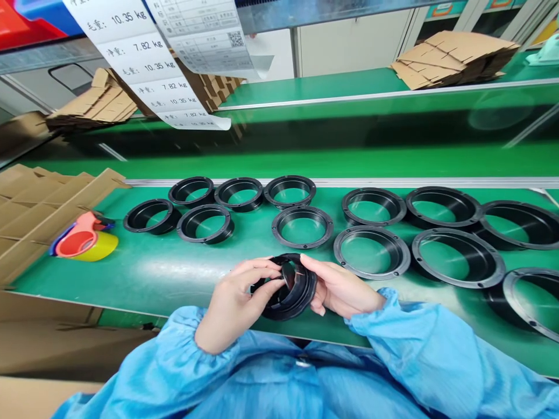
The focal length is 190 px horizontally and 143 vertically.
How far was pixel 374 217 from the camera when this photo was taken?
0.42 metres

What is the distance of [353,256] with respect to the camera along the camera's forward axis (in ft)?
1.18

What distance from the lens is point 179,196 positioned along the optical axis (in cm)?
51.5

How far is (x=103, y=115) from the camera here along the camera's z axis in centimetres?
102.1

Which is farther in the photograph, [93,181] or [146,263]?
[93,181]

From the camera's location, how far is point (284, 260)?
287 millimetres

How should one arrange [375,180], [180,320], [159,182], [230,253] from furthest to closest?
[159,182], [375,180], [230,253], [180,320]

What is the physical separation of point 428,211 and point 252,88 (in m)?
1.44

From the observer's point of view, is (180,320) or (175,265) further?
(175,265)

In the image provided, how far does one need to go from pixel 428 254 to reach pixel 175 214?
0.58m

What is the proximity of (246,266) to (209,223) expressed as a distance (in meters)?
0.25

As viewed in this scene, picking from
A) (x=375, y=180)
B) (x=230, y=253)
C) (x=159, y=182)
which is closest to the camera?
(x=230, y=253)

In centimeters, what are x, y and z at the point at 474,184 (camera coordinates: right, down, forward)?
(45.3, -7.8, 42.2)

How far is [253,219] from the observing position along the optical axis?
48.5cm

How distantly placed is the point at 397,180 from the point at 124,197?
82.4 centimetres

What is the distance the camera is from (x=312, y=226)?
42.2 centimetres

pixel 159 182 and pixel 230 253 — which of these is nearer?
pixel 230 253

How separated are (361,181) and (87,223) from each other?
725mm

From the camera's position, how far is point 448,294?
307 mm

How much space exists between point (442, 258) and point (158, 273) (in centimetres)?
57.7

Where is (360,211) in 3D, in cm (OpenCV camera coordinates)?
(18.9, 0.5, 43.2)

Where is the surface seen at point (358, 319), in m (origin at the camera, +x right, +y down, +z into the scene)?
(0.094, 0.174, 0.222)

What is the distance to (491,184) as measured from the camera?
416 millimetres
